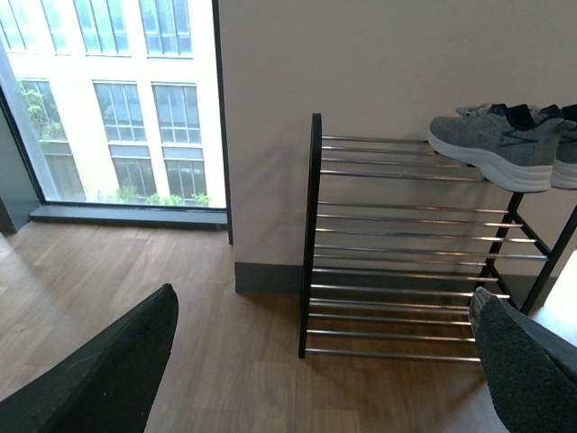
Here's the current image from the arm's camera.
(1) Which one is closer up, point (179, 413) or point (506, 343)?
Solution: point (506, 343)
(2) Determine whether point (459, 386) or point (189, 149) is closer to the camera.
Solution: point (459, 386)
(3) What's the depth to point (212, 148) in inches? Just the number.
Solution: 50.7
(4) Work out how far point (166, 154) is from the camera's viewpoint. [inches] Just the number.
Solution: 51.9
(5) Report the depth value at point (130, 419). [inches] Just the number.
Solution: 3.0
(6) From point (212, 148), how far is point (189, 149) in inches? Just the number.
Solution: 3.3
(7) Give the 3D distance separating point (506, 343) and point (166, 154). [inches] Just the number.
Solution: 53.5
